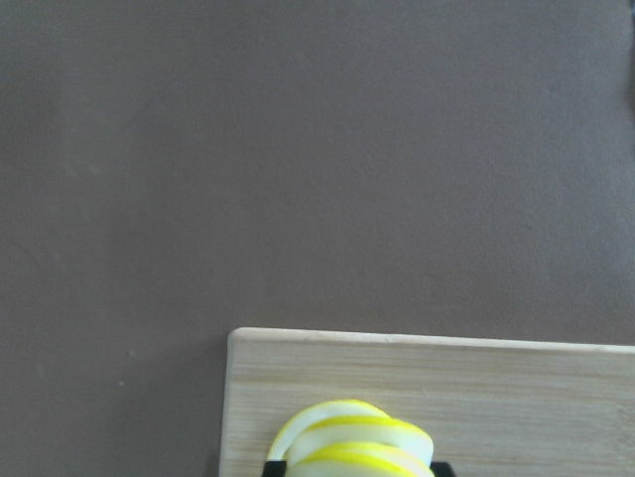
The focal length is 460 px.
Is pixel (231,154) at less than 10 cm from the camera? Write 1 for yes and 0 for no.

0

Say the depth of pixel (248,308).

approximately 20.7 cm

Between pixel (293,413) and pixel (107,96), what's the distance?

approximately 17.1 cm

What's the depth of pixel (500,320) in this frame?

approximately 19.9 cm

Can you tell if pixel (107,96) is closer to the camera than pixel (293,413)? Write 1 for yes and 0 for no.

0

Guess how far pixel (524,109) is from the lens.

approximately 20.8 cm

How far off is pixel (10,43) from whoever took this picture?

approximately 22.9 cm

